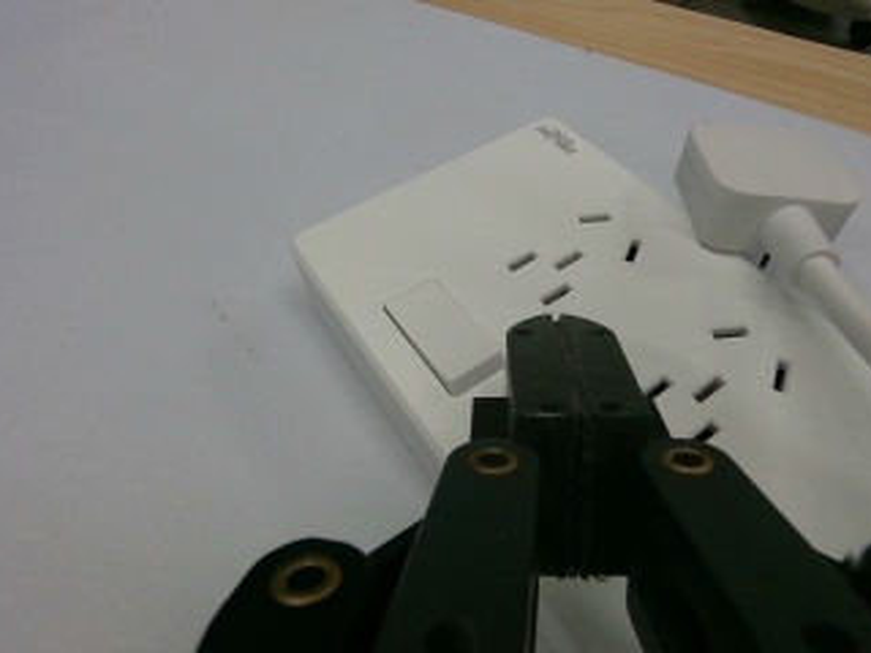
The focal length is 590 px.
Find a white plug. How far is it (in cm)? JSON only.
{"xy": [763, 178], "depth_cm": 13.3}
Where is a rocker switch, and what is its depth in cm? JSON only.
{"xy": [442, 333], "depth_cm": 12.7}
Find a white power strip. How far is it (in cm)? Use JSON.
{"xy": [638, 292], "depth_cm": 13.4}
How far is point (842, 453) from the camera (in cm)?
11.0
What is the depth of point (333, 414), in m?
0.145
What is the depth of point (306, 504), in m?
0.132
